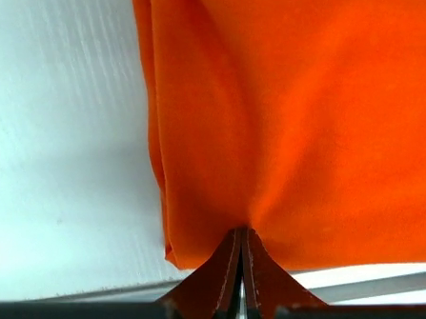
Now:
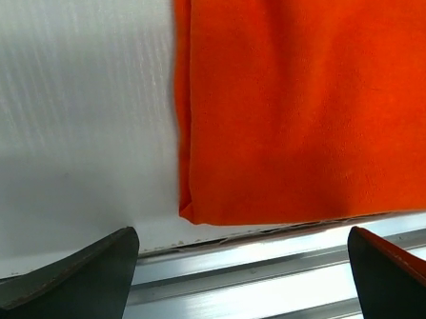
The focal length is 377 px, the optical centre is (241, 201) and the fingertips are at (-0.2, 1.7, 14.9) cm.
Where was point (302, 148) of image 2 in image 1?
[277, 204]
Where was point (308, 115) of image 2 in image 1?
[282, 174]
